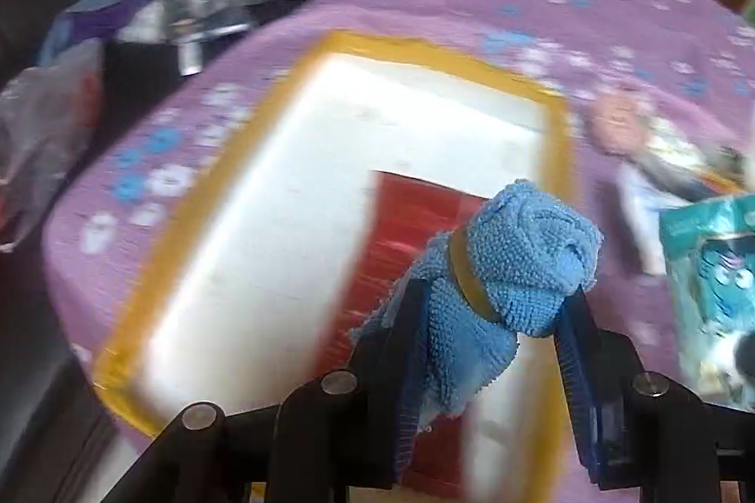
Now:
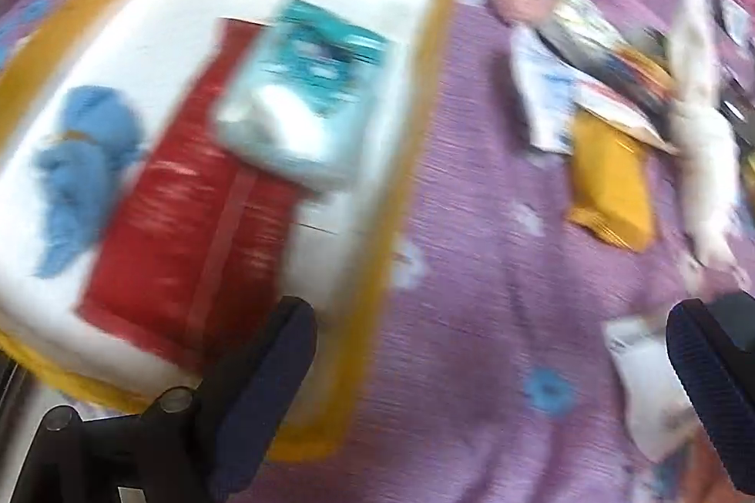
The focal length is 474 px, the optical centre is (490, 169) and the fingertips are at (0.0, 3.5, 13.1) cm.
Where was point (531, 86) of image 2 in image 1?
[643, 220]
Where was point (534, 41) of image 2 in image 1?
[638, 177]
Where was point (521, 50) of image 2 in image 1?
[631, 188]
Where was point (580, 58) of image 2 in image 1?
[672, 183]
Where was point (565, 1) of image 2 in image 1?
[654, 131]
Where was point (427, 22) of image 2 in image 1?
[544, 159]
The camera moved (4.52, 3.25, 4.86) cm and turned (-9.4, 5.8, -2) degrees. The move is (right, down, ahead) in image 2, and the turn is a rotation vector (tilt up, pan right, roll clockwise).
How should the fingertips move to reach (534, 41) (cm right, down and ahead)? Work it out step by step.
Match in image 1: (638, 177)
Lens distortion: small
With the camera's turn undone = (638, 177) rotated by (9.4, -5.8, 2) degrees = (589, 104)
Shift in y = 104 − 41 = 63 px
Pixels from centre = 104 − 169 = -65 px
Depth = (focal length × move down − pixels from centre × move ahead) ÷ shift = (474 × 3.25 − (-65) × 4.86) ÷ 63 = (1540.5 − (-315.9)) ÷ 63 = 1856.4 ÷ 63 = 29.5 cm
Right of the camera = (x − centre x) × depth ÷ focal length = (534 − 490) × 29.5 ÷ 474 = 2.7 cm
Down from the camera = (y − centre y) × depth ÷ focal length = (41 − 169) × 29.5 ÷ 474 = -8.0 cm
Offset = (right, down, depth) − fingertips = (2.7, -8.0, 29.5) − (0.0, 3.5, 13.1) = (2.7, -11.5, 16.4) cm
Between the fingers? no
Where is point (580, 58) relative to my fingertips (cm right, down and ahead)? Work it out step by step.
Match in image 1: (672, 183)
Lens distortion: too large to triangulate
Depth by eye ≈ 33.0 cm
Right of the camera ≈ 6.5 cm
Down from the camera ≈ -8.0 cm
Offset = (right, down, depth) − fingertips = (6.5, -8.0, 33.0) − (0.0, 3.5, 13.1) = (6.5, -11.5, 19.9) cm
Between the fingers? no
